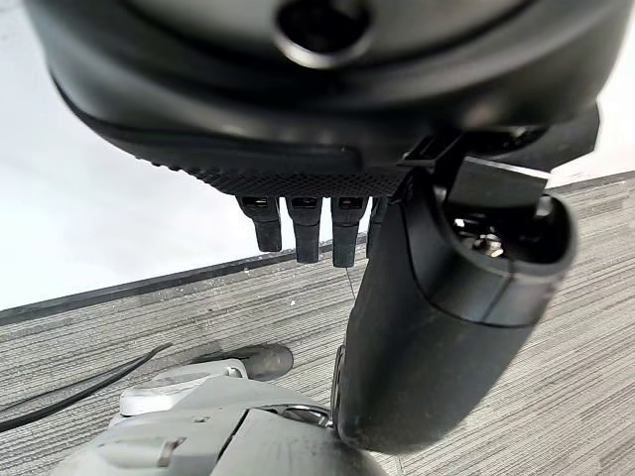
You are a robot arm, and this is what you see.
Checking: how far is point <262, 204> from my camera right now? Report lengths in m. 0.121
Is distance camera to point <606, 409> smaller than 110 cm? Yes
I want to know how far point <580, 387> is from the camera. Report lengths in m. 0.730
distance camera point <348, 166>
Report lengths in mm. 58
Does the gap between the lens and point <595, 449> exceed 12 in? Yes
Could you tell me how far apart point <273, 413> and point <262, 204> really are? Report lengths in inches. 3.8
